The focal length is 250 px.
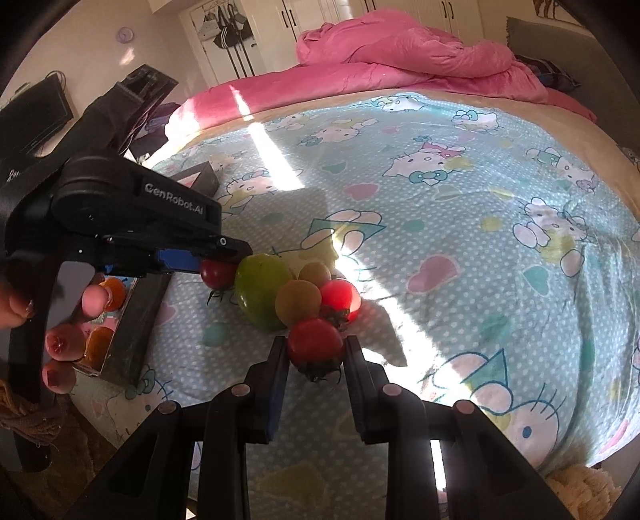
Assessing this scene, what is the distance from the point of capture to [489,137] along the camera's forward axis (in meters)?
0.254

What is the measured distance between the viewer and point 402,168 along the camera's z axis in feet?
0.766

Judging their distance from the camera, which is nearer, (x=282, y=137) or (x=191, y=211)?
(x=191, y=211)

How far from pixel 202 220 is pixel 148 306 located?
14.5 centimetres

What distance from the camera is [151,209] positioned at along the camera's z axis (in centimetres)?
7.2

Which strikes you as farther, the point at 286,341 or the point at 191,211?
the point at 286,341

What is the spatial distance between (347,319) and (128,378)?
0.607ft

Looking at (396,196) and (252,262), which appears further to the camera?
(396,196)

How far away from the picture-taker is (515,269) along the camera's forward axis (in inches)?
4.96

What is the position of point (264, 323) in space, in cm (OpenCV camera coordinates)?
(-3.3, 2.8, 15.1)

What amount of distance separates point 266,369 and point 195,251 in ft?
0.262

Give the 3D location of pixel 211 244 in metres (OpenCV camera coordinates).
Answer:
(-0.061, -0.020, 0.131)

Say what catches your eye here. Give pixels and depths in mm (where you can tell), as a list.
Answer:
- pink duvet (400, 59)
- yellowish tomato (298, 302): 129 mm
- large green fruit (262, 296): 145 mm
- dark stem (319, 368): 105 mm

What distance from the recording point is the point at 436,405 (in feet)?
0.223

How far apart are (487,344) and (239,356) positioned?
151 millimetres

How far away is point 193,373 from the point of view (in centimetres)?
14.9

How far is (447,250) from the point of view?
15.3 cm

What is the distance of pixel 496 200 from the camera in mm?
172
